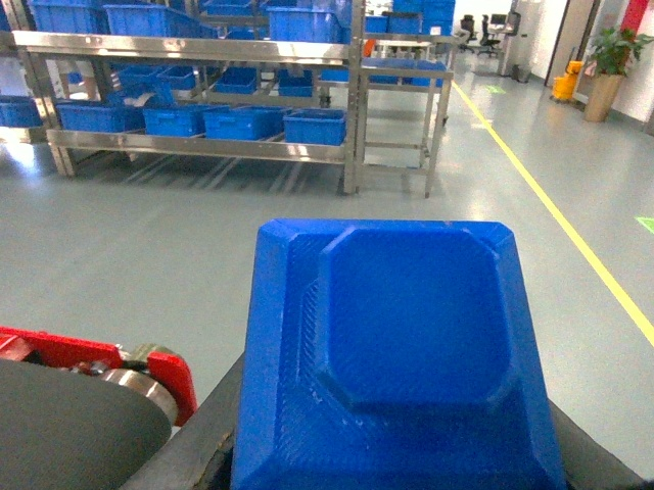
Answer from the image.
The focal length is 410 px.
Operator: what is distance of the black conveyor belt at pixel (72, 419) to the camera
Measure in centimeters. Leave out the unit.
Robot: 34.0
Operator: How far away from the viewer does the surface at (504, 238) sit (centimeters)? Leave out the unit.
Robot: 7.0
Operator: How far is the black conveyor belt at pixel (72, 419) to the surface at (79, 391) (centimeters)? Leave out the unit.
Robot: 3.0
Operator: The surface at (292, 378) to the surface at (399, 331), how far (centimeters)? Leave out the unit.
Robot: 1.7
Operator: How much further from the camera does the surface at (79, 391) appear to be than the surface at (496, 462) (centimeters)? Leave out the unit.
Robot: 30.3
